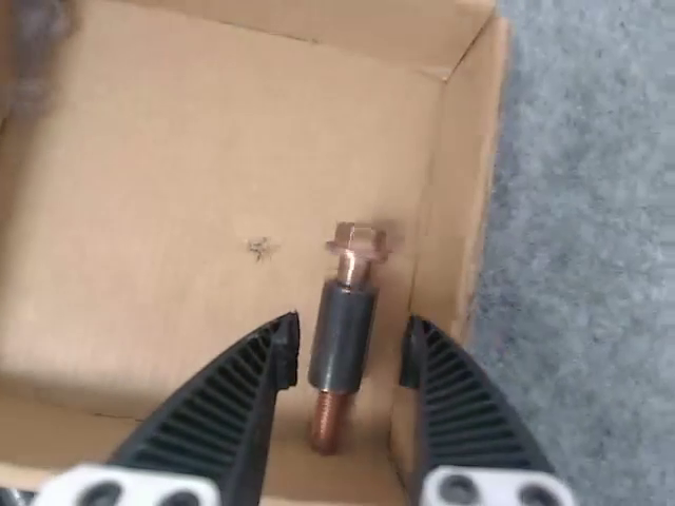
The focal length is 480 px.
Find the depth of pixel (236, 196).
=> 7.8 in
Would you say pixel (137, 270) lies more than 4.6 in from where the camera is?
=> Yes
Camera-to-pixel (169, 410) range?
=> 3.5 in
